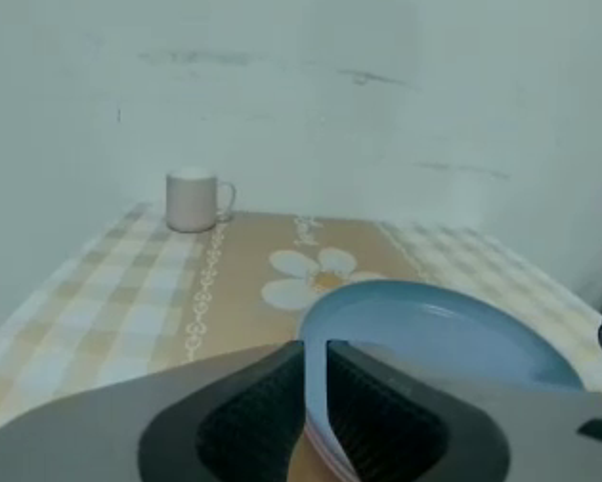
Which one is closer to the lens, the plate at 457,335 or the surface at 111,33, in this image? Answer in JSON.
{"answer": "plate at 457,335"}

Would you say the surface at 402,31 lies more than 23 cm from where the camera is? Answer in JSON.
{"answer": true}

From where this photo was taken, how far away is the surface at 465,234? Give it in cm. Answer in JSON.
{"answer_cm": 60}

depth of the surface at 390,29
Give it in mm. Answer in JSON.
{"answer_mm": 437}

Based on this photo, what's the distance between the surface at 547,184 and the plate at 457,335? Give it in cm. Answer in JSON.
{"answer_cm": 66}

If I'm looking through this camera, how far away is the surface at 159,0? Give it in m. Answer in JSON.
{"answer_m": 0.38}

